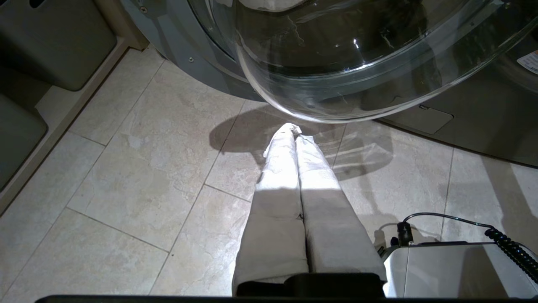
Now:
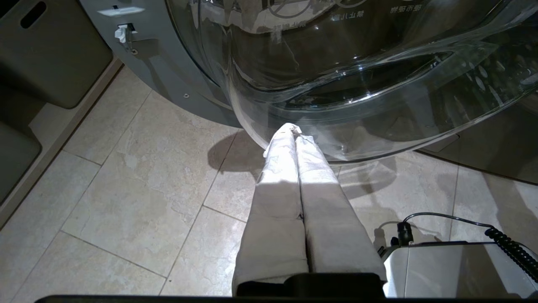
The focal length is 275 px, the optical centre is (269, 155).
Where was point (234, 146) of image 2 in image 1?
[235, 128]
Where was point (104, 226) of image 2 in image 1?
[109, 203]
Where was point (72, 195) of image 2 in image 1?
[78, 173]
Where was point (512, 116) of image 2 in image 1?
[504, 94]
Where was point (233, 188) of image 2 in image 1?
[234, 168]
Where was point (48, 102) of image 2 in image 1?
[54, 84]
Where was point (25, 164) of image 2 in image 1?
[32, 142]
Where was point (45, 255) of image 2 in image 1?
[51, 230]
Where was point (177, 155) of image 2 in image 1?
[179, 137]
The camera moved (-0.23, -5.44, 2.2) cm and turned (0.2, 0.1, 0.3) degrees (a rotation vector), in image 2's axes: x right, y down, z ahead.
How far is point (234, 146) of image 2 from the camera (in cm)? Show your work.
Same point in image 1: (235, 128)
Lens distortion: small
With the camera's turn undone = (235, 128) rotated by (-0.2, -0.1, -0.3) degrees = (234, 129)
Disparity in y = 129 - 146 = -17 px
Pixels from centre = 129 - 155 = -26 px
Depth = (focal length * move down - pixels from centre * move ahead) / disparity = (275 * (-5.44) - (-26) * 2.2) / (-17) = (-1496 - (-57.2)) / (-17) = -1438.8 / (-17) = 84.6 cm
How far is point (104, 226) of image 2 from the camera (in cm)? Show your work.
Same point in image 1: (109, 203)
Lens distortion: small
With the camera's turn undone = (109, 203) rotated by (-0.2, -0.1, -0.3) degrees = (109, 205)
Disparity in y = 205 - 226 = -21 px
Pixels from centre = 205 - 155 = 50 px
Depth = (focal length * move down - pixels from centre * move ahead) / disparity = (275 * (-5.44) - 50 * 2.2) / (-21) = (-1496 - 110) / (-21) = -1606 / (-21) = 76.5 cm
